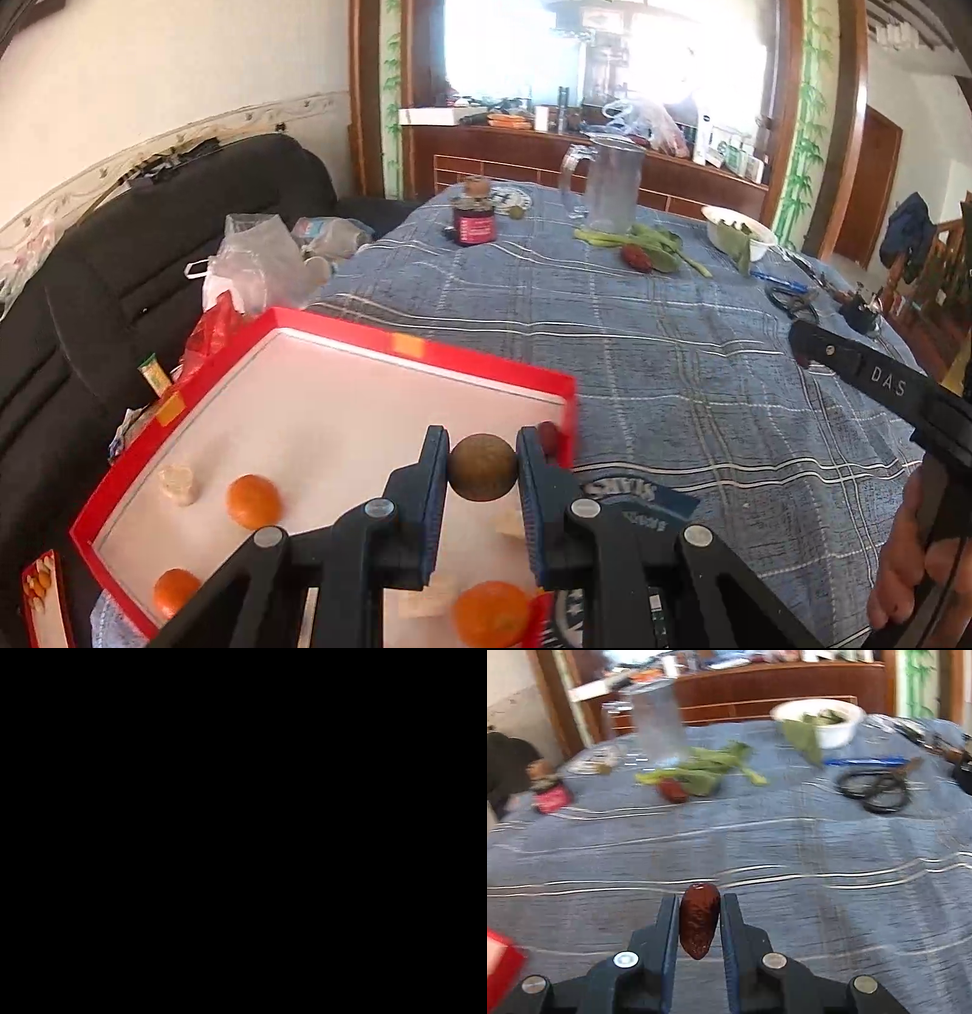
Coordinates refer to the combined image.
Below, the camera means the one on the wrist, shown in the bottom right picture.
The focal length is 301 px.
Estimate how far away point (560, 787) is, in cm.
43.0
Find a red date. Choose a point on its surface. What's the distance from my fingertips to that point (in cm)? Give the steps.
Where the fingertips would meet: at (699, 912), depth: about 12.9 cm
Red date: at (698, 926), depth: about 10.8 cm
Ahead = object depth - fingertip depth = 10.8 - 12.9 = -2.1 cm
Right of the fingertips: about -0.1 cm
Down from the fingertips: about 0.0 cm
Distance = sqrt(ahead^2 + right^2 + down^2) = sqrt((-2.1)^2 + (-0.1)^2 + 0.0^2) = 2.1 cm
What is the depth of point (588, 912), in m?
0.26
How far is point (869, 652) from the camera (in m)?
0.62
